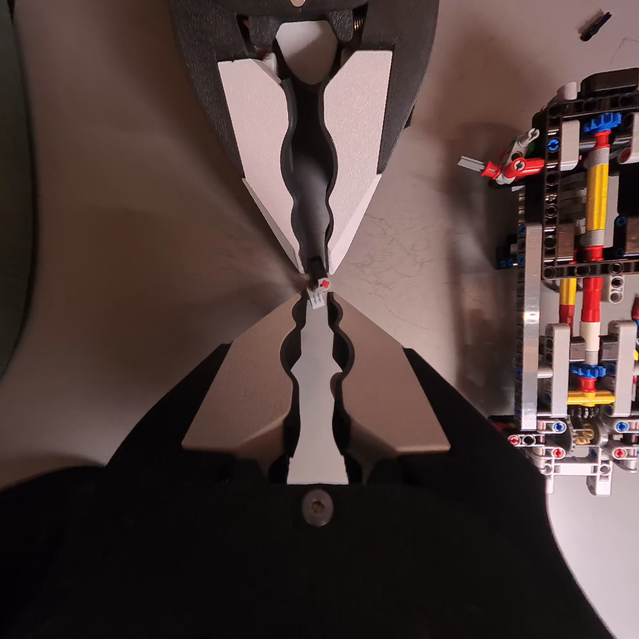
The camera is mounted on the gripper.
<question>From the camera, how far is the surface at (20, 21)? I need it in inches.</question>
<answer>Approximately 6.2 in.</answer>
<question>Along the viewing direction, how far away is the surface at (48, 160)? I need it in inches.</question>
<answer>The surface at (48, 160) sits about 6.4 in away.</answer>
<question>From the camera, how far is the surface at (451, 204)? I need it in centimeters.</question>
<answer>I'd say 18.5 cm.</answer>
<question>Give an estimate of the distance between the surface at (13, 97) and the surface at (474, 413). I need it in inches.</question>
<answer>approx 10.4 in</answer>
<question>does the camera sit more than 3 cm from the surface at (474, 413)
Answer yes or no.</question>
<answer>yes</answer>
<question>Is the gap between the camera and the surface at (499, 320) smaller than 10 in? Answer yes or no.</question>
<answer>yes</answer>
